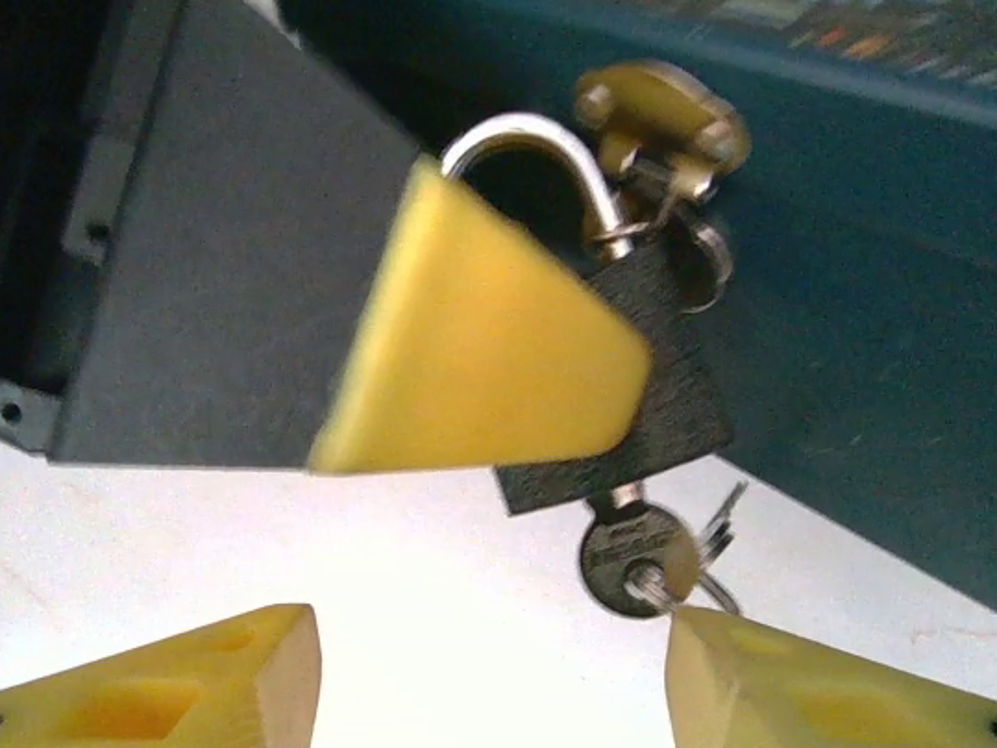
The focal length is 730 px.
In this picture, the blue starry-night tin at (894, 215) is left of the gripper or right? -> I'm going with right.
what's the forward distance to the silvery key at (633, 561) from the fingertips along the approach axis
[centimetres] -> Estimated 1.1 centimetres.
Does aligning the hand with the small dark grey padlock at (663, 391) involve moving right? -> Yes
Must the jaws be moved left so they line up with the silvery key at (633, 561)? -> No
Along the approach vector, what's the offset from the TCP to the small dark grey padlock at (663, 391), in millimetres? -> 17 millimetres from the fingertips.
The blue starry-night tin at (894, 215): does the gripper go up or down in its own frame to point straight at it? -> The gripper should go up.
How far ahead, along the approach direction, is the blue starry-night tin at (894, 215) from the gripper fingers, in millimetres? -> Approx. 9 millimetres.
